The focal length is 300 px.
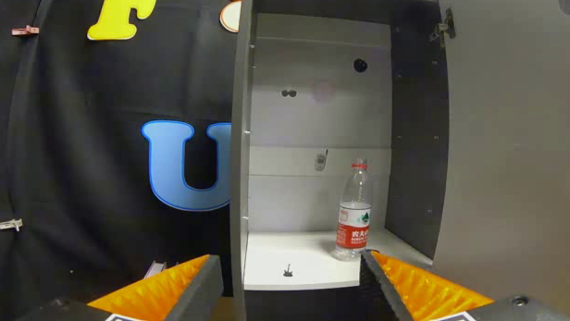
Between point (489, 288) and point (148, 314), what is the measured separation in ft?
1.450

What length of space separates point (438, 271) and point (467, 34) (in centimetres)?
46.9

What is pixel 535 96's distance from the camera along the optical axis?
26.0cm

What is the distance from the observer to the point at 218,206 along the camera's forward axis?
842mm

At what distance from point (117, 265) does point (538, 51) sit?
1163 millimetres

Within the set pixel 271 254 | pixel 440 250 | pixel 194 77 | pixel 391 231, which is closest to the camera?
pixel 440 250

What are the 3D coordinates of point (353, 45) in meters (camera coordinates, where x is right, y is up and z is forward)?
(0.181, 0.335, 0.701)

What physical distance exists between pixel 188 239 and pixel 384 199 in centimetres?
57.7

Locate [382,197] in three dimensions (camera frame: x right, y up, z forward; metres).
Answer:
(0.255, -0.117, 0.749)

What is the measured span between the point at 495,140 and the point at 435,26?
11.78 inches

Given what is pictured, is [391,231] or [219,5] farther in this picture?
[219,5]

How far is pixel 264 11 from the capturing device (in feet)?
2.049

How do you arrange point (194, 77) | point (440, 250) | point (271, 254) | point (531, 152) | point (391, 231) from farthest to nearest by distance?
point (194, 77)
point (391, 231)
point (271, 254)
point (440, 250)
point (531, 152)

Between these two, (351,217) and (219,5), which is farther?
(219,5)

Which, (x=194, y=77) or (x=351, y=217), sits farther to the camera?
(x=194, y=77)

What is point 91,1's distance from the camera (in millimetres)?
692

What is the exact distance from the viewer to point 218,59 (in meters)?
0.811

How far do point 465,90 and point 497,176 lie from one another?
0.558ft

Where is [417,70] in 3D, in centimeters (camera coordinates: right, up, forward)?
(29.3, 21.5, 57.4)

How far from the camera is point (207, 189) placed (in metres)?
0.831

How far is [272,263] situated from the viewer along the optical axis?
53.4 centimetres

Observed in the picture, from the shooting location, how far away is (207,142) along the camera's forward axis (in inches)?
32.11

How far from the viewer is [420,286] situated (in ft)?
0.366
